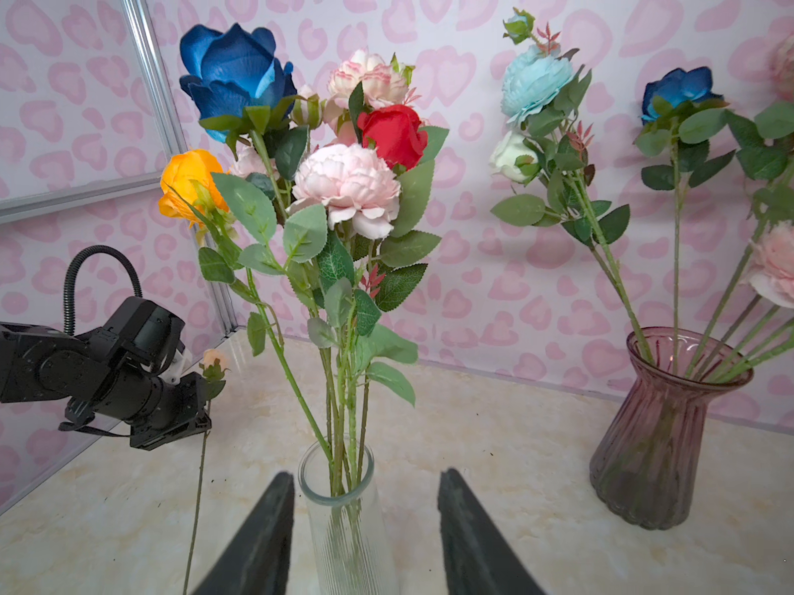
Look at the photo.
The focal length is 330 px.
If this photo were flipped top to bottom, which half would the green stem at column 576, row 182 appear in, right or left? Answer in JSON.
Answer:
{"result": "right"}
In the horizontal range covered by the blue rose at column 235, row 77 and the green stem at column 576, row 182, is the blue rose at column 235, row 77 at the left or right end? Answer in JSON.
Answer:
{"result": "left"}
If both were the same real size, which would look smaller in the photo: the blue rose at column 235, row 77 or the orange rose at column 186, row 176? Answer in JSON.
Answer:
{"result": "the orange rose"}
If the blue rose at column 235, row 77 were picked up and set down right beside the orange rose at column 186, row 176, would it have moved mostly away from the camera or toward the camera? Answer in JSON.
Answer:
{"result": "away from the camera"}
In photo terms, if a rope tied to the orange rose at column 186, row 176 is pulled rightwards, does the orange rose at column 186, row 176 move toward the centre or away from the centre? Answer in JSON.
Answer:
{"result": "toward the centre"}
